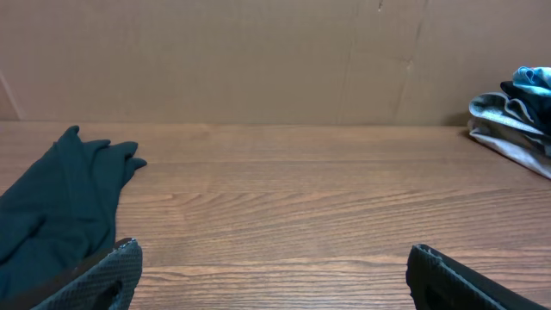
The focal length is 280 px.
Prompt: What is the distance between the camera and point x=403, y=62? Tell me briefly.
Response: Somewhere near 24 in.

Prompt: How far is point x=66, y=66 located from point x=403, y=62? Tell me briefly.
Response: Close to 26 in.

Prompt: Which one is deeper in the image, point x=416, y=141 or point x=474, y=250? Tell me briefly.
Response: Point x=416, y=141 is more distant.

Prompt: i need the depth for point x=66, y=66
Tell me briefly.
Response: Depth: 20 in.

Prompt: please estimate depth for point x=461, y=292
Tell me briefly.
Response: About 3 in.

Prompt: How far back from the lens is point x=495, y=53? Tell me briefly.
Response: 24 in, roughly.

